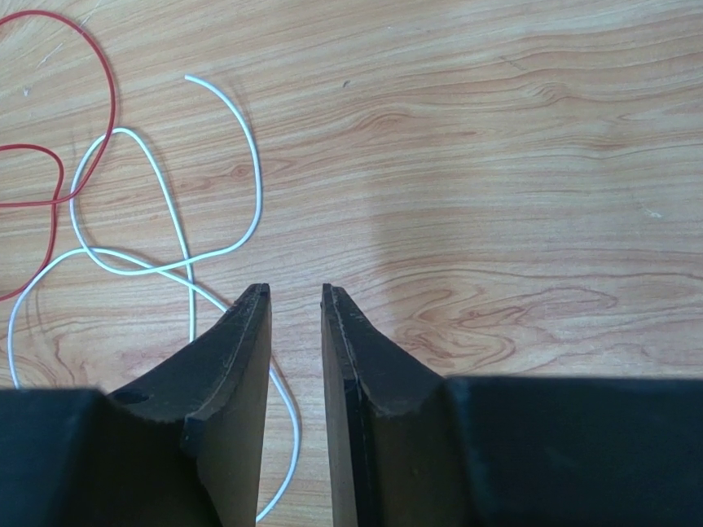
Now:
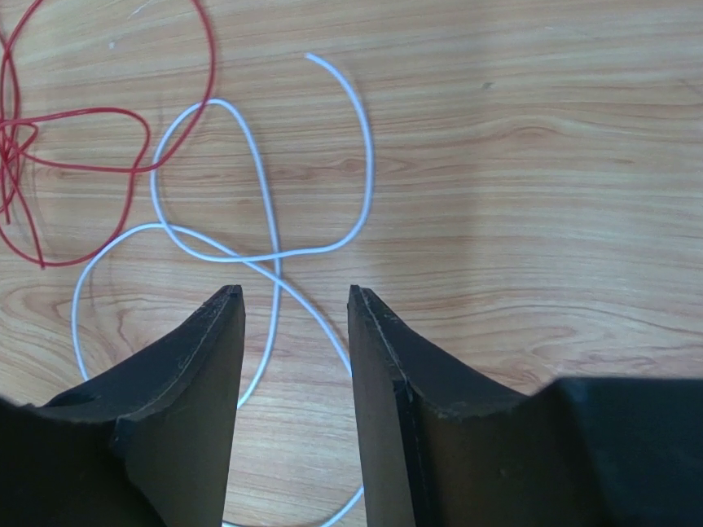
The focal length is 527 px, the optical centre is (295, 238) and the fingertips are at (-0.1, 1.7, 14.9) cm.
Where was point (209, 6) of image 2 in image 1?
[106, 48]
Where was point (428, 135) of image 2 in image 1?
[302, 134]
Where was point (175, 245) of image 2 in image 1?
[98, 266]
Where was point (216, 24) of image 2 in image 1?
[113, 62]
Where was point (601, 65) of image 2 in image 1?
[436, 53]
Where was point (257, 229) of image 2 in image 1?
[168, 240]
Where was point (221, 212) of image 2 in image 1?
[135, 230]
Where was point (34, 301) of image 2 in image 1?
out of view
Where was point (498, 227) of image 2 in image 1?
[374, 207]
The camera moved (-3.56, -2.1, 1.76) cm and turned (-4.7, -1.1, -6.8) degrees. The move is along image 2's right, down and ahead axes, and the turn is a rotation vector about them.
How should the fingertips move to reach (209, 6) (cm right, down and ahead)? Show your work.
In image 1: (106, 48)
Lens distortion: small
Without the rotation = (106, 48) rotated by (4.7, 1.1, 6.8) degrees = (138, -22)
Parallax in x = 138 - 209 = -71 px
Pixels from centre = 138 - 295 = -157 px
Depth = (focal length * move right - pixels from centre * move ahead) / parallax = (527 * (-3.56) - (-157) * 1.76) / (-71) = (-1876.12 - (-276.32)) / (-71) = -1599.8 / (-71) = 22.5 cm
Right of the camera = (x - centre x) * depth / focal length = (209 - 295) * 22.5 / 527 = -3.7 cm
Down from the camera = (y - centre y) * depth / focal length = (6 - 238) * 22.5 / 527 = -9.9 cm
From the fingertips = (right, down, depth) - fingertips = (-3.7, -9.9, 22.5) - (-0.1, 1.7, 14.9) = (-3.6, -11.6, 7.6) cm
If I closed now, would that point be between the fingertips? no
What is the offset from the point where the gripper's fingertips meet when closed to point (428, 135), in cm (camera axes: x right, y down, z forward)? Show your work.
In image 1: (302, 134)
Lens distortion: small
Without the rotation = (302, 134) rotated by (4.7, 1.1, 6.8) degrees = (327, 90)
Parallax in x = 327 - 428 = -101 px
Pixels from centre = 327 - 295 = 32 px
Depth = (focal length * move right - pixels from centre * move ahead) / parallax = (527 * (-3.56) - 32 * 1.76) / (-101) = (-1876.12 - 56.32) / (-101) = -1932.44 / (-101) = 19.1 cm
Right of the camera = (x - centre x) * depth / focal length = (428 - 295) * 19.1 / 527 = 4.8 cm
Down from the camera = (y - centre y) * depth / focal length = (135 - 238) * 19.1 / 527 = -3.7 cm
From the fingertips = (right, down, depth) - fingertips = (4.8, -3.7, 19.1) - (-0.1, 1.7, 14.9) = (4.9, -5.4, 4.2) cm
If I closed now, would that point be between the fingertips? no
